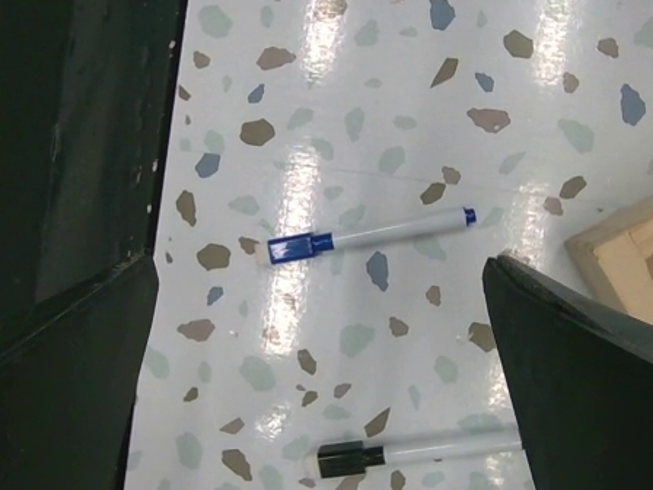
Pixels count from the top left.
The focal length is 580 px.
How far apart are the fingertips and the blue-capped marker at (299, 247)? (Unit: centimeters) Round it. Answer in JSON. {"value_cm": 14}
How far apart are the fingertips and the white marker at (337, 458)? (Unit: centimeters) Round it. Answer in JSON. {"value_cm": 17}
